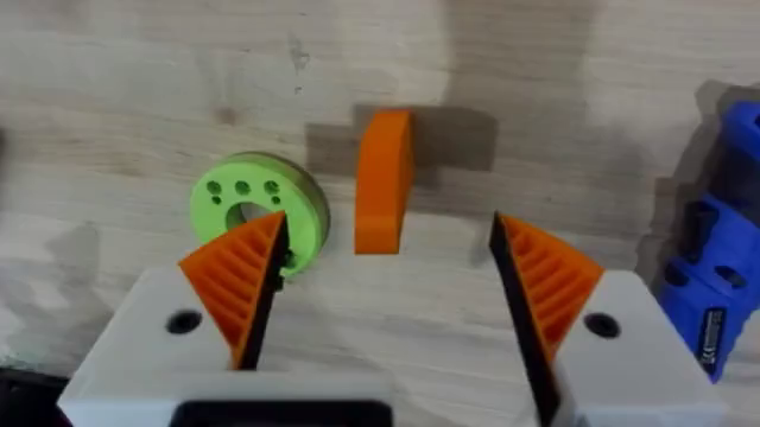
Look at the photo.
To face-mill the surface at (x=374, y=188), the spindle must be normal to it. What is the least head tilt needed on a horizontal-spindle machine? 39°
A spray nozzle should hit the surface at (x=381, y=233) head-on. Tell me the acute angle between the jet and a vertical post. 19°
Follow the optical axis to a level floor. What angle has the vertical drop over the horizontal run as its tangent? 59°
